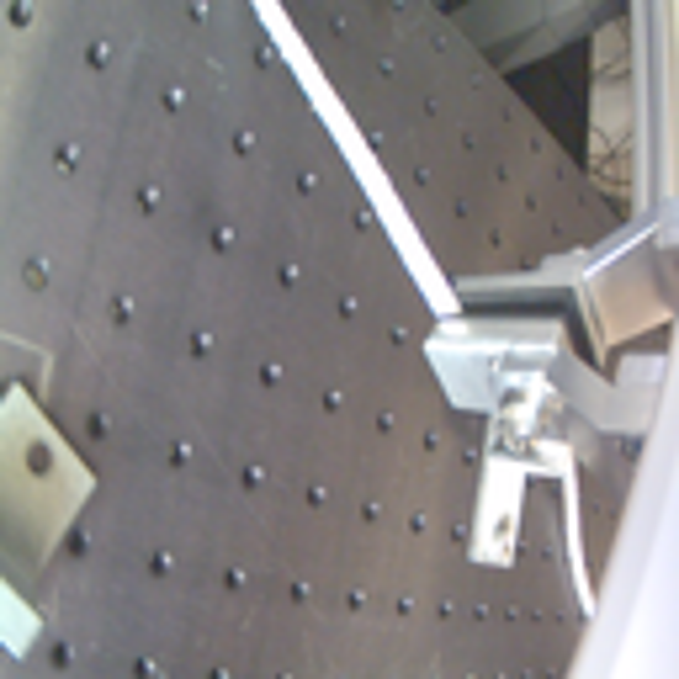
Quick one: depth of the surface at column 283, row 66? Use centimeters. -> 18.5 cm
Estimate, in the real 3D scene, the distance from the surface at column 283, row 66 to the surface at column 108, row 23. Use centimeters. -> 6.1 cm
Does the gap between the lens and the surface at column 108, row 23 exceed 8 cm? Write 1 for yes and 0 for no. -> 1
